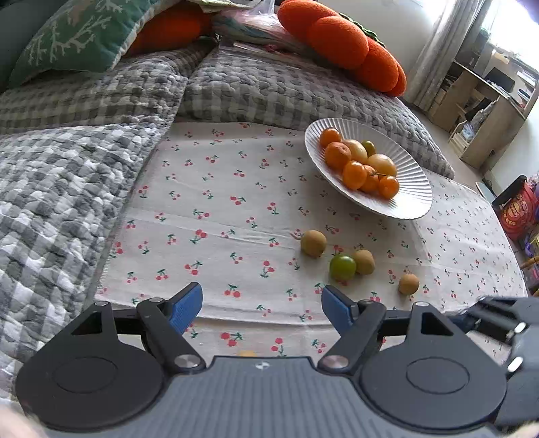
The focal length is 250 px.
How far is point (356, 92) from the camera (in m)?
0.425
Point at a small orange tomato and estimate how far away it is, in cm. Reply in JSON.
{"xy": [388, 187], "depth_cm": 30.3}
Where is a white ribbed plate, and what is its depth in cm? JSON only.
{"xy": [412, 202], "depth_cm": 30.4}
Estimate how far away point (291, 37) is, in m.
0.459
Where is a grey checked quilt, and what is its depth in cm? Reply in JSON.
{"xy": [232, 87], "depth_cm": 34.4}
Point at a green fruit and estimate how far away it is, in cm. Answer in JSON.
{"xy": [341, 265], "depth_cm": 24.1}
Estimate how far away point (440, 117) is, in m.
1.751
